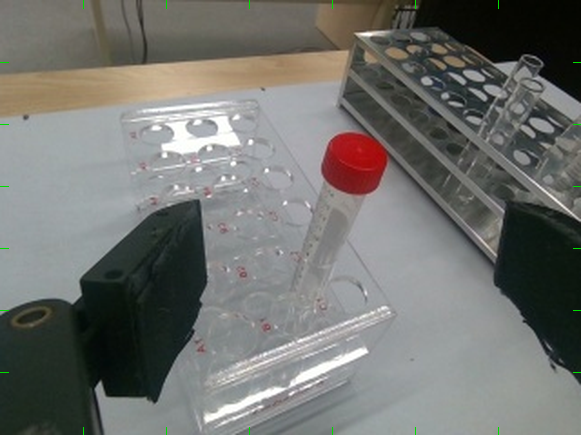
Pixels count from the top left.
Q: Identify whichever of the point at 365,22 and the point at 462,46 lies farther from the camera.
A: point at 365,22
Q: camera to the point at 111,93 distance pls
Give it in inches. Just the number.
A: 15
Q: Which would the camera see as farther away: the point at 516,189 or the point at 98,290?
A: point at 516,189
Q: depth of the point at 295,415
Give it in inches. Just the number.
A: 8
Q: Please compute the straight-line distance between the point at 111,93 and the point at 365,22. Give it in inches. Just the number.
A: 67
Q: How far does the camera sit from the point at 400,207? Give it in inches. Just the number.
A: 12
